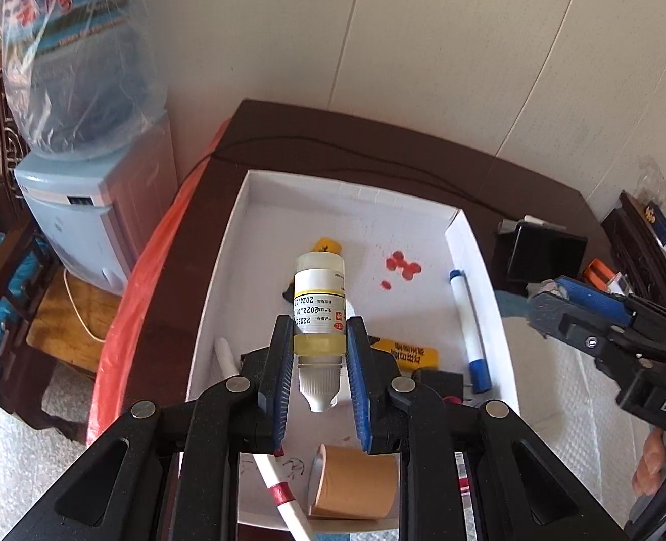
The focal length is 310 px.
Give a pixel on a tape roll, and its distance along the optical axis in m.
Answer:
(351, 483), 0.149 m

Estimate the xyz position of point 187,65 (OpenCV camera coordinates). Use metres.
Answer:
(-0.268, -0.380, 0.443)

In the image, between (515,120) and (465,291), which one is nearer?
(465,291)

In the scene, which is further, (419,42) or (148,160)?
(148,160)

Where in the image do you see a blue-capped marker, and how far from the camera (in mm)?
(467, 327), 280 mm

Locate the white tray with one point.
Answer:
(246, 205)

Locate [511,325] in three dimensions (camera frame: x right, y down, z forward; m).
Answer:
(0.201, 0.064, 0.308)

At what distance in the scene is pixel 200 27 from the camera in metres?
0.385

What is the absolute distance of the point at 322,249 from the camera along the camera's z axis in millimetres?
290

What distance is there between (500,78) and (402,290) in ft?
1.595

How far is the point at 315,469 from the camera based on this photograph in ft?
0.598

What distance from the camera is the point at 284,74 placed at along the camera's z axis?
1.568 feet

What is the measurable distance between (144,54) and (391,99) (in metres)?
0.446

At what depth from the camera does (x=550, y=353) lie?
0.968ft

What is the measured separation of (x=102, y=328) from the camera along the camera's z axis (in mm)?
535

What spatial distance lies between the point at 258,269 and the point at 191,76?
0.453 metres

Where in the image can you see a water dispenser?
(84, 205)

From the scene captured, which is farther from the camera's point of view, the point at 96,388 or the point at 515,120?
the point at 515,120

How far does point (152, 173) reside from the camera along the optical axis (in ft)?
1.634

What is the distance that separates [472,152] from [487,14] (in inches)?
11.01

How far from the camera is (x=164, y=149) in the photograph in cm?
52.1
